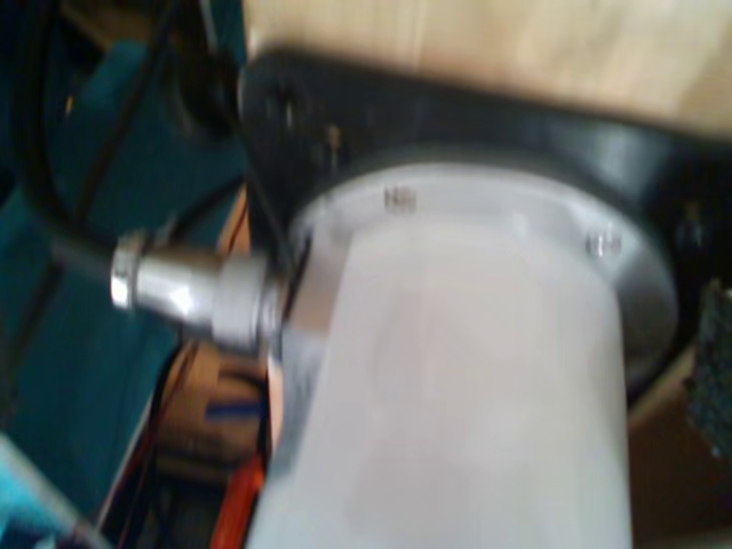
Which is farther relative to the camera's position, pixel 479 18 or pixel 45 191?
pixel 45 191

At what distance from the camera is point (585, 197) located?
174mm

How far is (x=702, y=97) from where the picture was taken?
5.92 inches

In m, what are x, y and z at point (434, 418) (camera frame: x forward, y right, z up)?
(0.145, 0.015, -0.029)

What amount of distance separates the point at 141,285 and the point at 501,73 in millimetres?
109

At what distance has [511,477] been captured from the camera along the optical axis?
5.47 inches

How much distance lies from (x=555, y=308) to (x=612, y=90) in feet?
0.166

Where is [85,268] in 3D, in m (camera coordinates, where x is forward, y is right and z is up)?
(0.190, -0.075, 0.003)

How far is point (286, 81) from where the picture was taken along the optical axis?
162 mm

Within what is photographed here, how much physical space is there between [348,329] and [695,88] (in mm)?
93

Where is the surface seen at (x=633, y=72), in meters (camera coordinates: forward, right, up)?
(0.148, 0.057, 0.044)

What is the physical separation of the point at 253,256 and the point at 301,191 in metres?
0.023

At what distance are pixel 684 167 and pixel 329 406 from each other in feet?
0.322

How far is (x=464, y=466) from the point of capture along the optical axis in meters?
0.139

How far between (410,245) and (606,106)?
0.055 metres

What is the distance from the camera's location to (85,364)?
2.569ft

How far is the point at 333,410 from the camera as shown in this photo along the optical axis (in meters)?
0.154

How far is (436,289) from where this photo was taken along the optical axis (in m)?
0.165

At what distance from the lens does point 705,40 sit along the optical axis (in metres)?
0.140

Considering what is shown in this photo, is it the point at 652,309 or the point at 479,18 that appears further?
the point at 652,309
